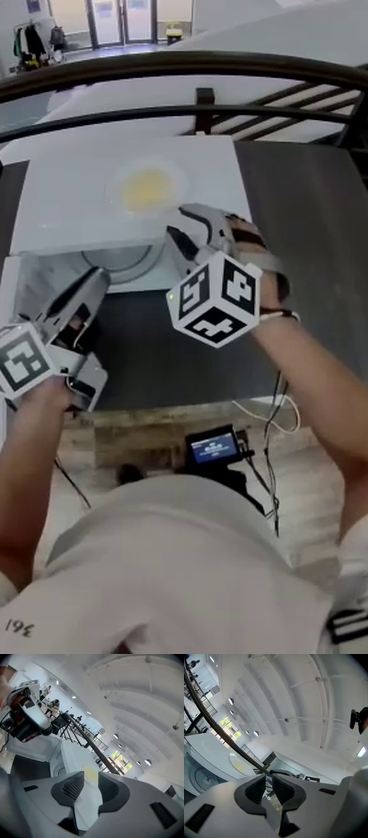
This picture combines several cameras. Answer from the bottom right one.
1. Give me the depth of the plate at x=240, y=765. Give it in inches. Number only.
11.6
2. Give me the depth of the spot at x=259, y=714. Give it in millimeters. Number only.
3747
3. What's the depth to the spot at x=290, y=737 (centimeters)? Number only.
379.5
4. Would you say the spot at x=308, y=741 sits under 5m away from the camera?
yep
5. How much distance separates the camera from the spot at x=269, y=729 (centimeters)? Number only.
454.4
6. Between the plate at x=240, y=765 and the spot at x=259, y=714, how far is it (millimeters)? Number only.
4443
